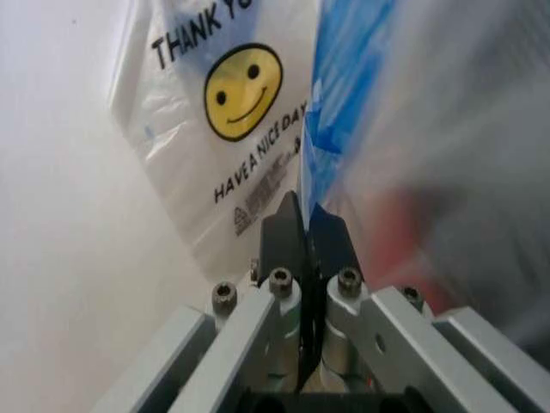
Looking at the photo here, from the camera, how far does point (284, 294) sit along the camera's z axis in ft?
0.295

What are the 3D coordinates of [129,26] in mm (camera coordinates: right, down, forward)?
(-167, -160, 320)

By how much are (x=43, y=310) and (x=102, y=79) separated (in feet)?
0.705

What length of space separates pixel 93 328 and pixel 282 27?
1.297 feet

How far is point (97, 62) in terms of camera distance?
12.39 inches

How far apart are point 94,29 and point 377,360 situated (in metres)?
0.374

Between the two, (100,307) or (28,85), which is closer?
(28,85)

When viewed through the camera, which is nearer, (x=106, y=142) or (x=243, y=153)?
(x=106, y=142)

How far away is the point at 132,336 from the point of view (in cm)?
38.2

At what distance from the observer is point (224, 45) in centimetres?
37.7

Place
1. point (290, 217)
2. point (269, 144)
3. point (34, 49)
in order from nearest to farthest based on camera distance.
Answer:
point (290, 217) → point (34, 49) → point (269, 144)

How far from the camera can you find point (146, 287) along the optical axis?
0.380m

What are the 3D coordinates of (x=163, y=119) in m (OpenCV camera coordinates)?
(-0.139, -0.086, 0.351)

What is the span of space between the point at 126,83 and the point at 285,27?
220 millimetres

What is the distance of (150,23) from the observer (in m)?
0.326

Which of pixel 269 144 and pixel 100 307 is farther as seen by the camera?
pixel 269 144

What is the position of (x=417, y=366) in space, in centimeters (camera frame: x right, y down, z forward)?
(3.3, 2.7, 6.4)

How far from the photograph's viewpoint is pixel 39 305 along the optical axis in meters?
0.324

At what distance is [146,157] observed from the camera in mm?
353

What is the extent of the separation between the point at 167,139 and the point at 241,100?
11.1 centimetres

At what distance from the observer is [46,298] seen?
0.326m

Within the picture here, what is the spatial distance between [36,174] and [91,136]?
63 millimetres

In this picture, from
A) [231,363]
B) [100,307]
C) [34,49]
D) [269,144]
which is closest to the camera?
[231,363]
